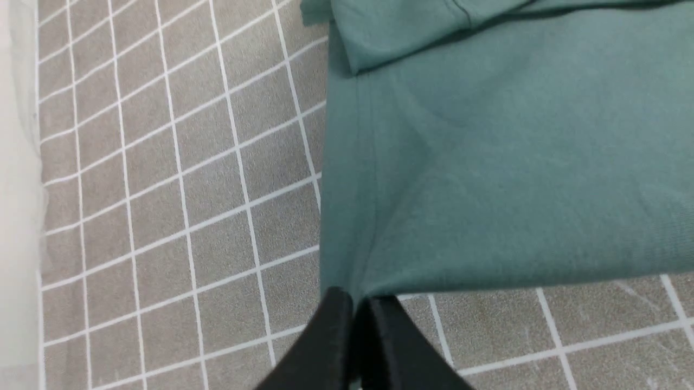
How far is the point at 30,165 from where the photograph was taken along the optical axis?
15.32 inches

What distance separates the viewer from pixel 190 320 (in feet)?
0.989

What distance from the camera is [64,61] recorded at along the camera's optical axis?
0.409 metres

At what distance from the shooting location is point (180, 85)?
34.4cm

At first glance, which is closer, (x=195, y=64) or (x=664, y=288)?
(x=664, y=288)

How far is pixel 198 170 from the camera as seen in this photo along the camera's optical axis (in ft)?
1.056

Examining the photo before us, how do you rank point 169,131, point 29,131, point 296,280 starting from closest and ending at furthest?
point 296,280, point 169,131, point 29,131

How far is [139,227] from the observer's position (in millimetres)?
336

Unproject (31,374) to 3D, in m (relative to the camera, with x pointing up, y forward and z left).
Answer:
(-0.123, 0.346, 0.224)

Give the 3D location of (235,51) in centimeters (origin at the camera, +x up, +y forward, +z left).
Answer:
(10.0, 32.7, 7.6)

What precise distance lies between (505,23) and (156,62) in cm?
24.5

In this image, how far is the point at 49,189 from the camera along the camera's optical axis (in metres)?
0.386

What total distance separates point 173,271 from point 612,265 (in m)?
0.248

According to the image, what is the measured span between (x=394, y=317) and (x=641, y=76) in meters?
0.183

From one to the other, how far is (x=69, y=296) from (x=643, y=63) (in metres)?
0.380

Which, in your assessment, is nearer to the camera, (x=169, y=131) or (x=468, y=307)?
(x=468, y=307)

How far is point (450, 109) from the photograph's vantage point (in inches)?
9.72

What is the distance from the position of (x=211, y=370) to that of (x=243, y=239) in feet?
0.257

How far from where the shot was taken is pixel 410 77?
26.4 cm

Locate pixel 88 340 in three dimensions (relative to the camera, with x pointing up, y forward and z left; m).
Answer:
(-0.096, 0.336, 0.178)

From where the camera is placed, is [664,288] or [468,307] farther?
[468,307]

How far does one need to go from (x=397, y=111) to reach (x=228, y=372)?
176mm

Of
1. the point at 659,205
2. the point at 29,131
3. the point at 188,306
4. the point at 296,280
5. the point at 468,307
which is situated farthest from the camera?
the point at 29,131
